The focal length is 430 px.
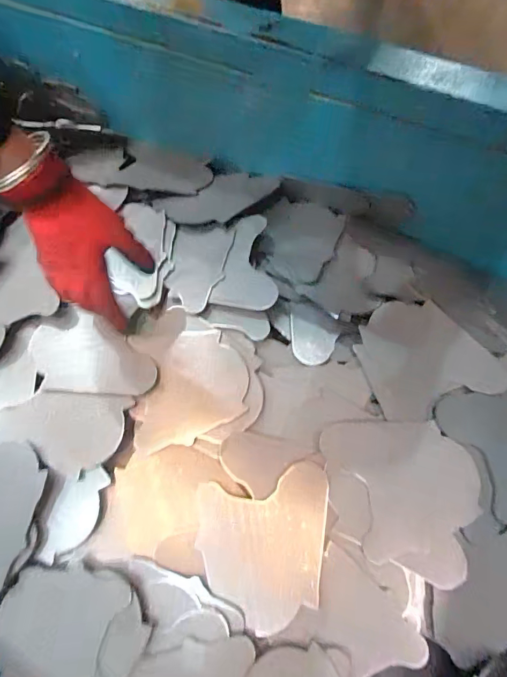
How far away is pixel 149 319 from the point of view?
484 millimetres

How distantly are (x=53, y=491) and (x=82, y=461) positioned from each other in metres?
0.038

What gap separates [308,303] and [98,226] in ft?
0.793

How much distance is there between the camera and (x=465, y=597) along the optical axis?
15.14 inches

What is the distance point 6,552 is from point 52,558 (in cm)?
4.1

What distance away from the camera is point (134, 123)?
0.608 m

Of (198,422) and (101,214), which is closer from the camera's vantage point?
(101,214)

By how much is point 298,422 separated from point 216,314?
15.1 centimetres

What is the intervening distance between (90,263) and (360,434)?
12.16 inches

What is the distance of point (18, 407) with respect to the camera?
1.491 ft

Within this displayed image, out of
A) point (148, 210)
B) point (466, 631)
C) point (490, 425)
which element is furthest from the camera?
point (148, 210)

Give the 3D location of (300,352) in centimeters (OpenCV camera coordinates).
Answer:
(5.3, 1.6, 47.8)

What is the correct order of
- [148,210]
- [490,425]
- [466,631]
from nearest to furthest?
[466,631] → [490,425] → [148,210]

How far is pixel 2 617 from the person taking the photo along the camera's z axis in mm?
397

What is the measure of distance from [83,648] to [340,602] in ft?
0.753

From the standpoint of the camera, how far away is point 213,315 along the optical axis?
48.3 cm

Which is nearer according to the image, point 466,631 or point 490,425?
point 466,631

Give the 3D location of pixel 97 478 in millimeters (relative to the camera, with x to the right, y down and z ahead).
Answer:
(-155, 139, 424)

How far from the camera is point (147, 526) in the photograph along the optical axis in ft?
1.357

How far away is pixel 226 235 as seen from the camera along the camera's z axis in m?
0.516

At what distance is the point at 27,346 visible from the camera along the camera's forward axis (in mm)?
480

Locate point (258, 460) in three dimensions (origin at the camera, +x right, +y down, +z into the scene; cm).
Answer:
(0.5, 12.2, 42.8)

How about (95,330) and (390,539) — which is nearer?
(390,539)
